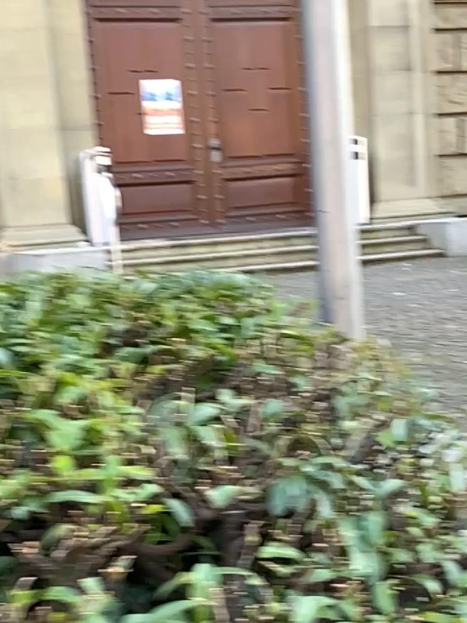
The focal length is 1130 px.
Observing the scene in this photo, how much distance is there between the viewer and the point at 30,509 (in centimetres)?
166

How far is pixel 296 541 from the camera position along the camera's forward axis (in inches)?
70.0

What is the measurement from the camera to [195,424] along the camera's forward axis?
74.4 inches

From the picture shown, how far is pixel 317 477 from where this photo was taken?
1.80 meters

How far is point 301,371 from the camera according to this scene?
6.87ft

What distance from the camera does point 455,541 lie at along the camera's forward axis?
1719mm

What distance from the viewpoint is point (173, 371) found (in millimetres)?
2091

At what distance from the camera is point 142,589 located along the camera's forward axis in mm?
1554
